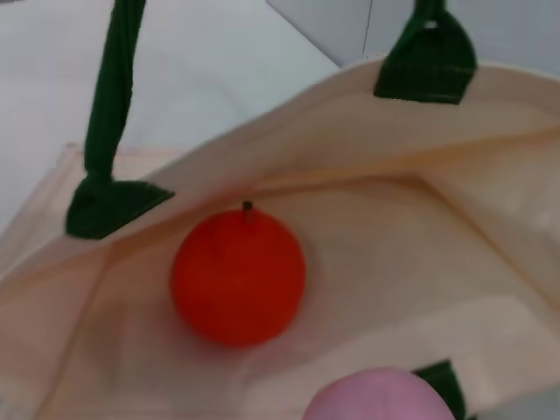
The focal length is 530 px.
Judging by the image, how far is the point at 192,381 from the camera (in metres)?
0.305

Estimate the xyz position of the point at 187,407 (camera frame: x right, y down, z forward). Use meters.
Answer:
(-0.054, 0.108, 0.295)

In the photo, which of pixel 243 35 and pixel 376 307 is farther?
pixel 243 35

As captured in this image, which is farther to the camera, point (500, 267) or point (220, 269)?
point (500, 267)

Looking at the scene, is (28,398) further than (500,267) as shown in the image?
No

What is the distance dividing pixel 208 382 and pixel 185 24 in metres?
0.451

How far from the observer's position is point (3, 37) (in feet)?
1.934

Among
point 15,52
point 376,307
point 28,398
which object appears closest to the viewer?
point 28,398

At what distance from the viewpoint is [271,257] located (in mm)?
314

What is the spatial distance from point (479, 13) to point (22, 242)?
372mm

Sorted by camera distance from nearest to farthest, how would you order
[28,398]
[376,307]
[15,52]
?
[28,398], [376,307], [15,52]

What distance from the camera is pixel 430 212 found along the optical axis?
0.418 meters

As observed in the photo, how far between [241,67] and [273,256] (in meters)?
0.306

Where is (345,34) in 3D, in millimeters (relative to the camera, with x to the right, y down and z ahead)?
(61, -183, 550)

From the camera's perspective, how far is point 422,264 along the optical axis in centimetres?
38.3

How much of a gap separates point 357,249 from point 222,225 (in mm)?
115

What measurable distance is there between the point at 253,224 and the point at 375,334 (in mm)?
106

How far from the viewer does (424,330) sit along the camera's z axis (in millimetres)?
345

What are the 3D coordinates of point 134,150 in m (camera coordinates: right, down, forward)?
(-0.131, -0.052, 0.459)

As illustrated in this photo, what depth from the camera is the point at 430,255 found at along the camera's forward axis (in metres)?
0.389

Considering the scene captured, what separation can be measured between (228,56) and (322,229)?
0.875ft

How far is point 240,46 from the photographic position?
1.936 feet

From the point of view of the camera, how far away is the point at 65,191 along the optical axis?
42.2 cm
